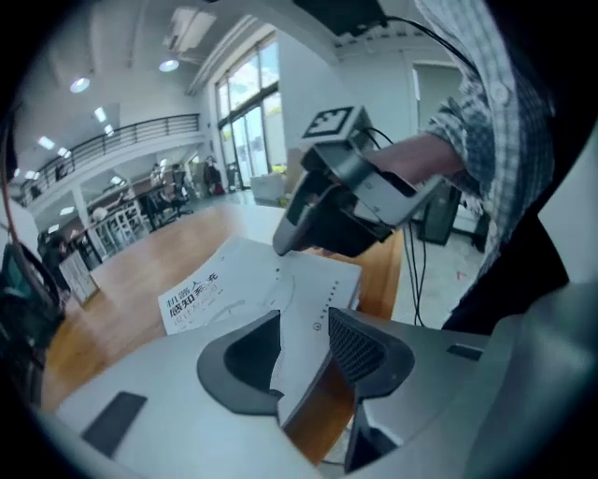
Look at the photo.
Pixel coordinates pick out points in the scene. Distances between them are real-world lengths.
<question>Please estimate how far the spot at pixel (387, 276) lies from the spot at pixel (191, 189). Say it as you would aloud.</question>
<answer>Six hundred forty-one centimetres</answer>
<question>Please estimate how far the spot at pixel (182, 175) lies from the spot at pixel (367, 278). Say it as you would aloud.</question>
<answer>Three hundred fifty-three centimetres</answer>
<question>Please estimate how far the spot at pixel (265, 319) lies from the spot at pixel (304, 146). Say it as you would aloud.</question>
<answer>Sixteen centimetres</answer>
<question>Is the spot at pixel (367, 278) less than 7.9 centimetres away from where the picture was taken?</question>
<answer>No</answer>
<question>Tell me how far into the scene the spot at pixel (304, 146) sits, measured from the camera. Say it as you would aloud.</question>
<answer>Fourteen centimetres</answer>
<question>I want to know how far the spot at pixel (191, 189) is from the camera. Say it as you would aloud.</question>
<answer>Four hundred thirty-five centimetres</answer>
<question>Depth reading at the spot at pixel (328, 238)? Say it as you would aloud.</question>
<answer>Sixteen centimetres</answer>
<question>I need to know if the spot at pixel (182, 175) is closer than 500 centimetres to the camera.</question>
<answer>Yes</answer>
